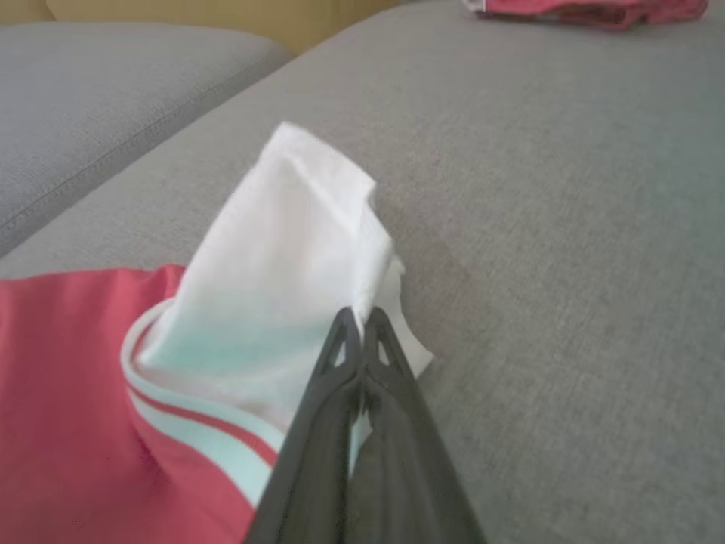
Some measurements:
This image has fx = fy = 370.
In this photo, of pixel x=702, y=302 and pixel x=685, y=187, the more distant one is pixel x=685, y=187.
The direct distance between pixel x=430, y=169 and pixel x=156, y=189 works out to 16 centimeters.
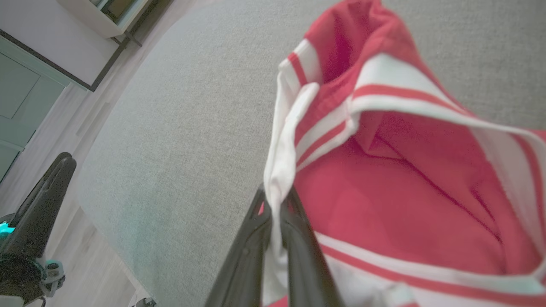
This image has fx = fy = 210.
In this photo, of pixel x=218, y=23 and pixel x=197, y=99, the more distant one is pixel x=218, y=23.
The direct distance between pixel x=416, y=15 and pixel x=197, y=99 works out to 26 centimeters.
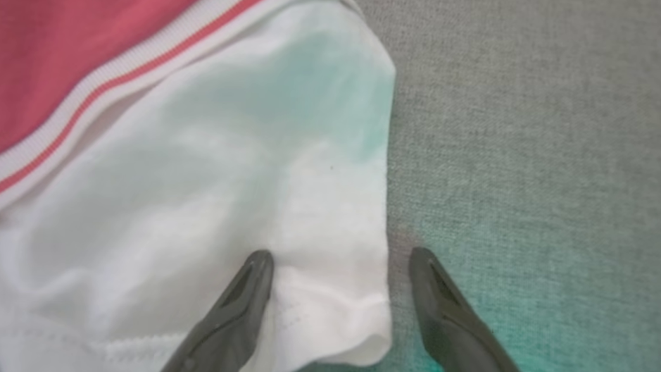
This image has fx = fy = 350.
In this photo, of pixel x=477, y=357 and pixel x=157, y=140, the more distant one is pixel x=157, y=140.
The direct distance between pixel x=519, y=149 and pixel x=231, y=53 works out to 9 centimeters.
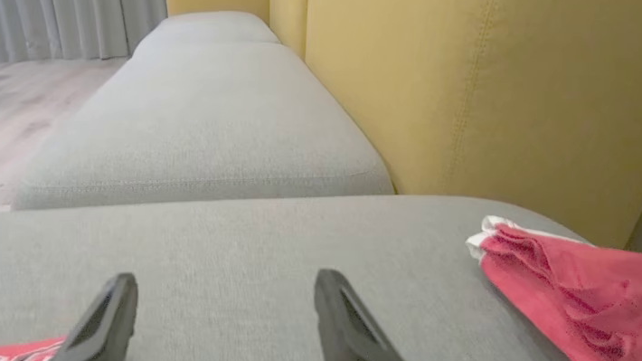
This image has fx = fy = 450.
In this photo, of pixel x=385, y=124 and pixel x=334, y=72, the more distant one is pixel x=334, y=72.
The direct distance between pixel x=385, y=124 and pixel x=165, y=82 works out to 49 centimeters.
